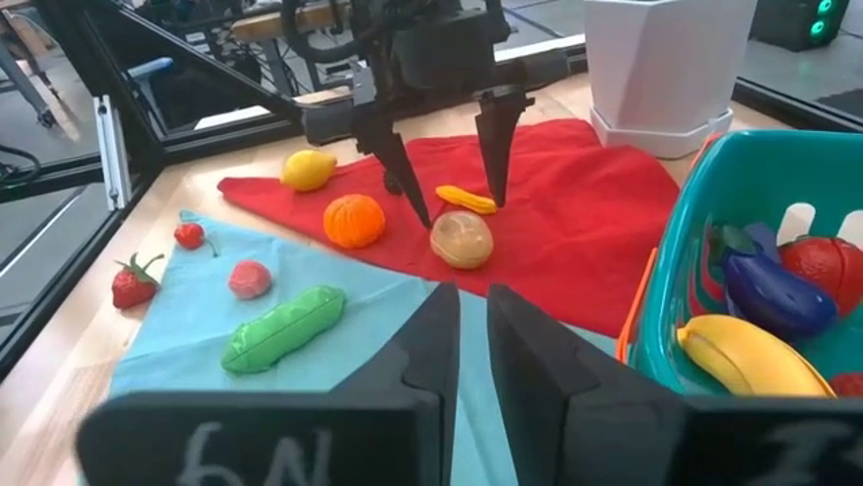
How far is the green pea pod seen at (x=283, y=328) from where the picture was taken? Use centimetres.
29.1cm
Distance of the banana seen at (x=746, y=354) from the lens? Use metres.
0.206m
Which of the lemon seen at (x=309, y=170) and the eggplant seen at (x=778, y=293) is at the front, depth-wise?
the eggplant
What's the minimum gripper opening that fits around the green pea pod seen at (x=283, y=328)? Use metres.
0.032m
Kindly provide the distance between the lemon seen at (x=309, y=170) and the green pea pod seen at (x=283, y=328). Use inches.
8.6in
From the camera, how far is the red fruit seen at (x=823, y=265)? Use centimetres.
23.3cm
